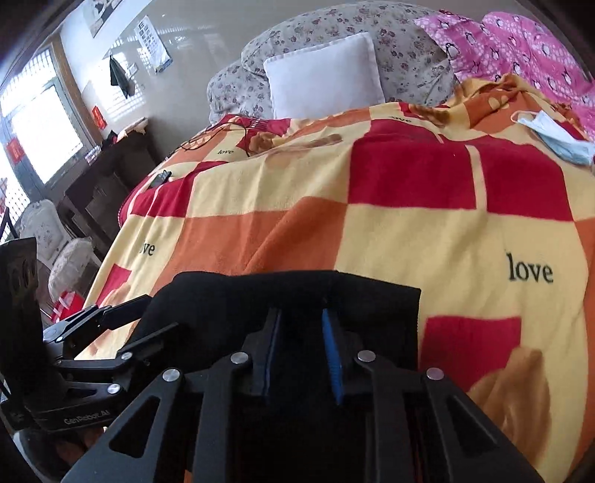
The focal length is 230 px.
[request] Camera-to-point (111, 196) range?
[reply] Approximately 176.5 cm.
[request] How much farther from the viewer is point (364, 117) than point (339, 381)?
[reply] Approximately 36.5 cm.
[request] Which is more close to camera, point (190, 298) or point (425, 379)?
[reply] Point (425, 379).
